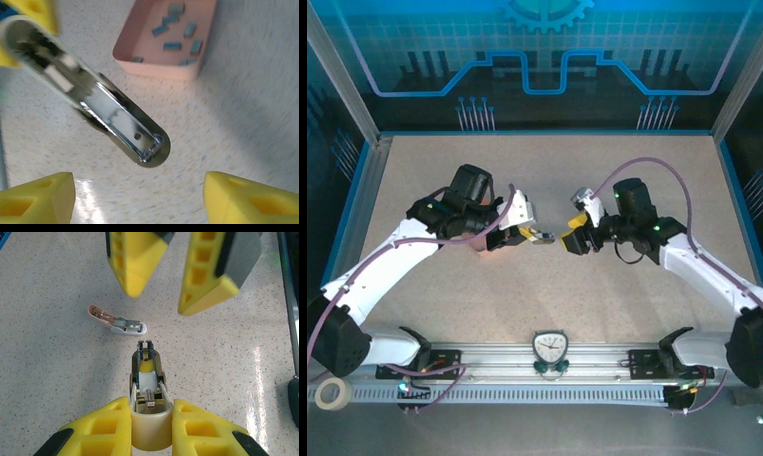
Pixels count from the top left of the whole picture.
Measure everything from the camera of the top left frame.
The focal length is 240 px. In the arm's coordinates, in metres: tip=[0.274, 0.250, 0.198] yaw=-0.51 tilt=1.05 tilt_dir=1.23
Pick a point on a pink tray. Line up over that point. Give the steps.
Pink tray: at (161, 67)
Where the gripper would land: (189, 222)
Gap right in the picture ~ -0.010 m
Gap up in the picture ~ 0.178 m
Picture right, in the arm's axes = (cos(yaw), sin(yaw)) = (cos(-0.51), sin(-0.51)) = (0.873, -0.488)
Picture up, in the arm's axes = (-sin(yaw), cos(yaw)) = (0.488, 0.873)
Move = gap right * picture right + gap up * picture up = -0.010 * (0.873, -0.488) + 0.178 * (0.488, 0.873) = (0.078, 0.160) m
Goal = tip + move = (0.274, 0.250) + (0.078, 0.160) = (0.352, 0.410) m
Distance to move = sqrt(0.078**2 + 0.160**2) = 0.178 m
Lined up before moving (within 0.02 m)? 0.178 >= 0.02, so no
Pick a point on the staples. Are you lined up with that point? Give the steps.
Staples: at (172, 45)
Where the gripper would land: (189, 222)
Gap right in the picture ~ 0.005 m, after correcting for the viewing angle (in raw pixels, the point is left of the landing spot)
Gap up in the picture ~ 0.241 m
Picture right, in the arm's axes = (cos(yaw), sin(yaw)) = (cos(-0.51), sin(-0.51)) = (0.873, -0.488)
Picture up, in the arm's axes = (-sin(yaw), cos(yaw)) = (0.488, 0.873)
Move = gap right * picture right + gap up * picture up = 0.005 * (0.873, -0.488) + 0.241 * (0.488, 0.873) = (0.122, 0.208) m
Goal = tip + move = (0.274, 0.250) + (0.122, 0.208) = (0.396, 0.458) m
Distance to move = sqrt(0.122**2 + 0.208**2) = 0.241 m
Lined up (within 0.02 m)? 0.241 >= 0.02, so no
